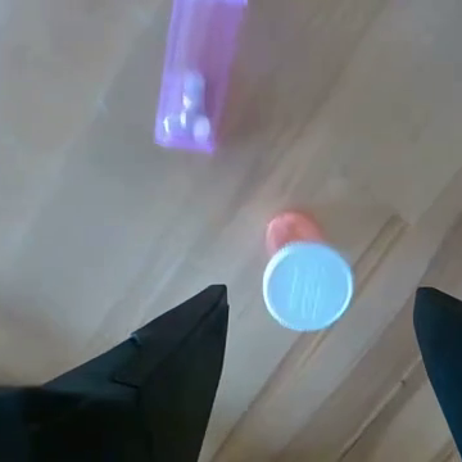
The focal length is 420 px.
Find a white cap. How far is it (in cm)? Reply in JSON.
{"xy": [307, 276], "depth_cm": 11.4}
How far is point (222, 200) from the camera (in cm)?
17.6
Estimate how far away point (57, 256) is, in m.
0.176
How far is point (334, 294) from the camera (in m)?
0.116
